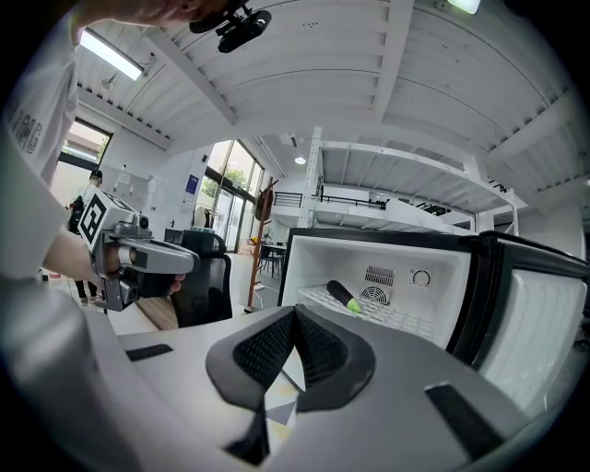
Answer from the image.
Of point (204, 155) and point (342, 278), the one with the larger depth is point (204, 155).
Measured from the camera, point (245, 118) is 1.5 meters away.
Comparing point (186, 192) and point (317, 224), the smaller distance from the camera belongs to point (317, 224).
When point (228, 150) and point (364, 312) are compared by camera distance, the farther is point (228, 150).
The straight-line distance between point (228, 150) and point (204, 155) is 1.3 meters.
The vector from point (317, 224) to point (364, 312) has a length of 1.1 meters.
